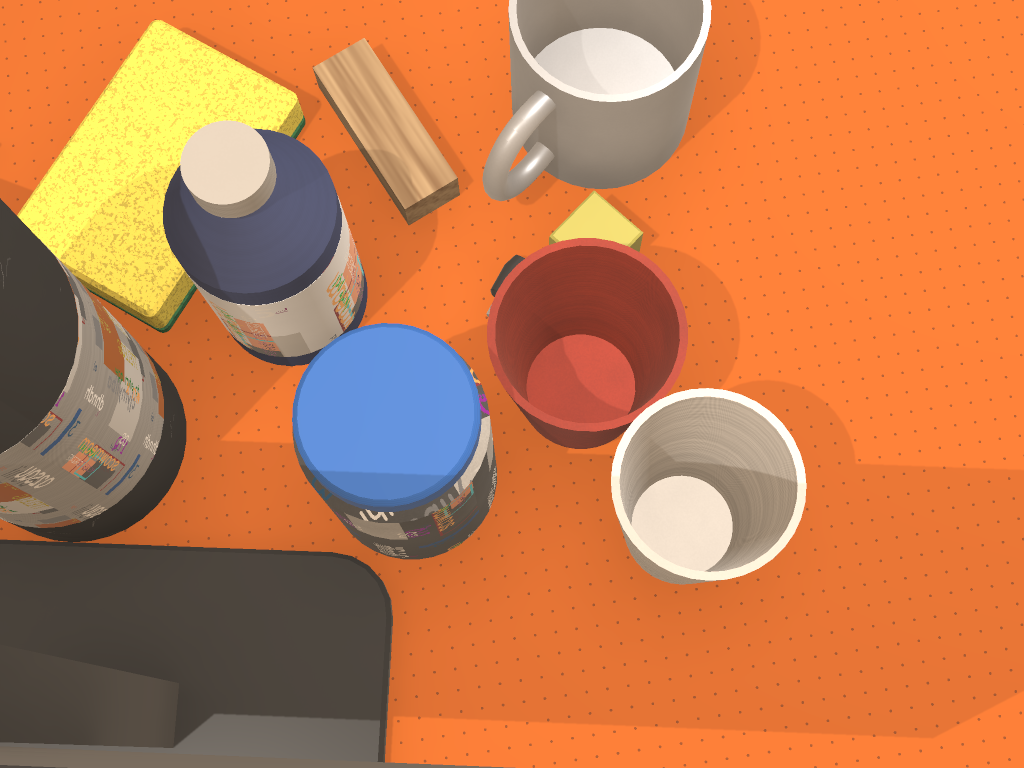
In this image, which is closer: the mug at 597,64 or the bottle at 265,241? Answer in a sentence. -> Of the mug at 597,64 and the bottle at 265,241, the one in front from the camera's view is the bottle.
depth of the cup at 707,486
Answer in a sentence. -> Looking through the camera, the cup at 707,486 is about 0.623m away.
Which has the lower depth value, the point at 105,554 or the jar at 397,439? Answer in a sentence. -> Out of the point at 105,554 and the jar at 397,439, closest to the camera is the jar at 397,439.
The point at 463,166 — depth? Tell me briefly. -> The point at 463,166 is at a depth of 0.663m.
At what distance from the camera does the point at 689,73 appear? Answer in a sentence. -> Relative to the camera, the point at 689,73 sits at a depth of 0.582m.
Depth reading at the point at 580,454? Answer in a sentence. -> The estimated depth of the point at 580,454 from the camera is 0.631m.
